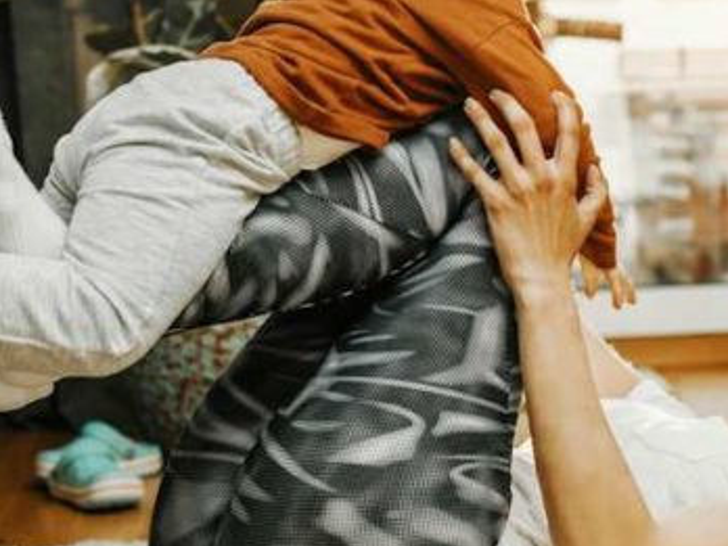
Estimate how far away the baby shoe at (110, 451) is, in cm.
269.1
